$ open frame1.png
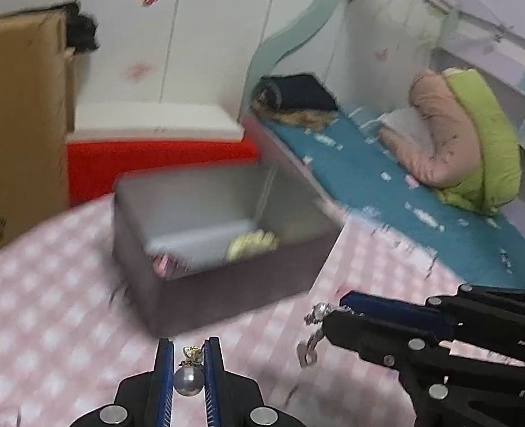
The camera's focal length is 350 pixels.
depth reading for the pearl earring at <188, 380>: 4.4 inches
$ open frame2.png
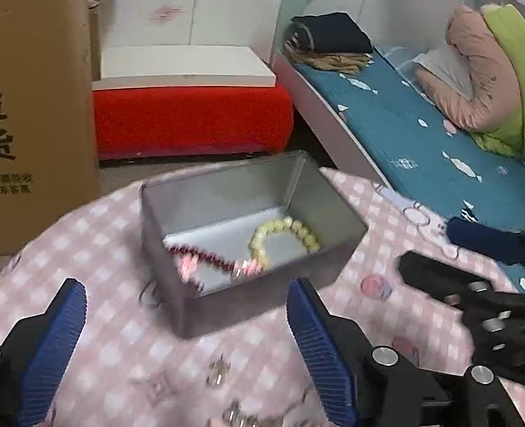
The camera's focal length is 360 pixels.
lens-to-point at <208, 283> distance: 10.8 inches
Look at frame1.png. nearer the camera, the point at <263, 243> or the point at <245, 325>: The point at <245, 325>
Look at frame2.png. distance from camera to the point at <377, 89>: 53.8 inches
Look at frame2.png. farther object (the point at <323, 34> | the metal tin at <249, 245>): The point at <323, 34>
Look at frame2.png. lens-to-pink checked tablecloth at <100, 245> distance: 10.9 inches
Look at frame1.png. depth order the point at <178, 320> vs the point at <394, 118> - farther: The point at <394, 118>
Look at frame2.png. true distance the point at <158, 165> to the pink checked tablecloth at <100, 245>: 47.1 inches
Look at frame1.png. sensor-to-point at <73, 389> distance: 6.4 inches
